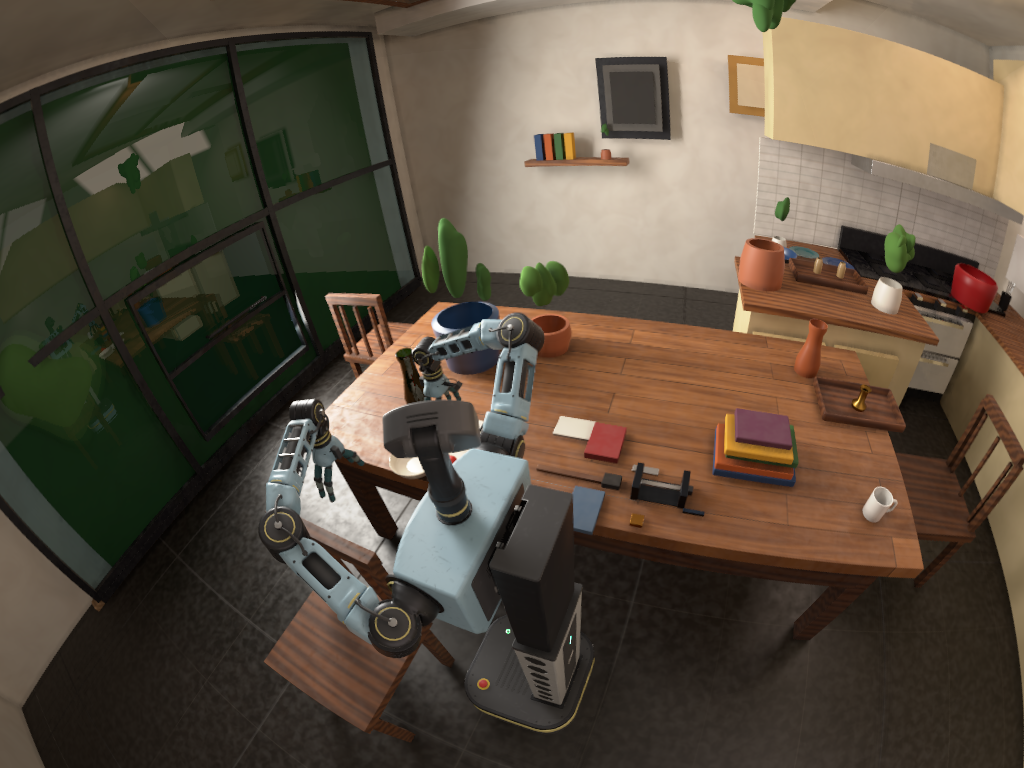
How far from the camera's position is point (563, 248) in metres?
4.51

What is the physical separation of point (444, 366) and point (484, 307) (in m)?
0.34

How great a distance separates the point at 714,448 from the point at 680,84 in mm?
3445

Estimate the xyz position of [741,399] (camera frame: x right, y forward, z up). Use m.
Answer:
(0.939, 1.578, -0.063)

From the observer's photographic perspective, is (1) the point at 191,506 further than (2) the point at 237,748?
Yes

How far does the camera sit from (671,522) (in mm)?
1193

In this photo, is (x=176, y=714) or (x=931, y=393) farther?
(x=931, y=393)

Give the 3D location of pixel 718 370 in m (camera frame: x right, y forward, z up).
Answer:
(0.916, 1.747, 0.060)

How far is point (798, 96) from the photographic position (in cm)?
183.5

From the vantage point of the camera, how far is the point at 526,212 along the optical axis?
4.41m

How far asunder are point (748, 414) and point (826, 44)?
249.1cm

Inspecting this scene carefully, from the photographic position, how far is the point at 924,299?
75.45 inches

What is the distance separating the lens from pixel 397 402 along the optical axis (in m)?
1.84

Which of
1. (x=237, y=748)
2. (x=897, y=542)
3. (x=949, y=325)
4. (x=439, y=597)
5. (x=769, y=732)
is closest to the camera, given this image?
(x=439, y=597)

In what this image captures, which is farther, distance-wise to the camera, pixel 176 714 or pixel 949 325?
pixel 949 325

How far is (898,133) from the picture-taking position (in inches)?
63.56

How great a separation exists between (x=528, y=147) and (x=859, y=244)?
3.24 meters

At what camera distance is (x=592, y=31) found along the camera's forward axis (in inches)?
116.43

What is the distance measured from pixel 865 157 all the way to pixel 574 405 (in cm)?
263.7

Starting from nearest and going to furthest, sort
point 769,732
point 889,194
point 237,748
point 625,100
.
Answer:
point 769,732
point 237,748
point 889,194
point 625,100

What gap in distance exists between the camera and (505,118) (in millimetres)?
3818

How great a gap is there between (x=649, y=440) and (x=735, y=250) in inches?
128.17

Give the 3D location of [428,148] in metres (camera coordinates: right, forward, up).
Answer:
(-0.954, 4.318, 2.690)
